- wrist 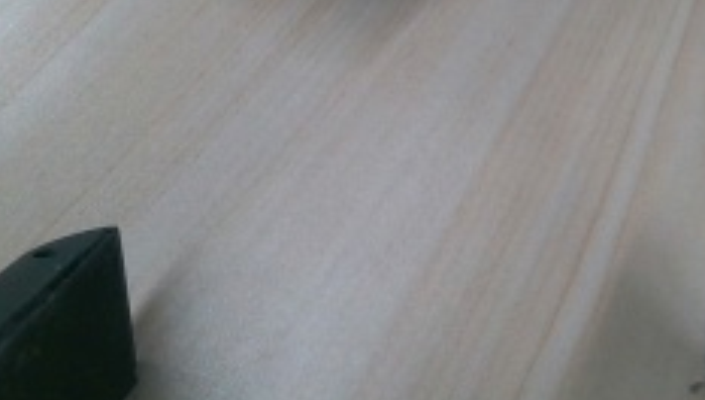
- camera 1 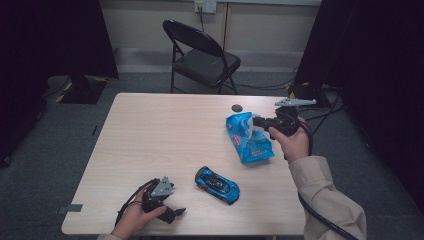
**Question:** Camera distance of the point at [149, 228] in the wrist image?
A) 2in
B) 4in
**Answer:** B

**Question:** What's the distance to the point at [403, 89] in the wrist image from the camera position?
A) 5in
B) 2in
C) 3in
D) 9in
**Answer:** A

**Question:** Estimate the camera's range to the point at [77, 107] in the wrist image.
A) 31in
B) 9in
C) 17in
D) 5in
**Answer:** D

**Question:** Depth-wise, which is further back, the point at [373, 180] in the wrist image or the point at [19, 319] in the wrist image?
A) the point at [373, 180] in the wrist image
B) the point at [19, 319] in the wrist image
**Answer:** A

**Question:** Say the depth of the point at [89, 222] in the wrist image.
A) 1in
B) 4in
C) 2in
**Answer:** B

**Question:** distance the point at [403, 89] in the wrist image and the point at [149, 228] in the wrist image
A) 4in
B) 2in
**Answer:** B

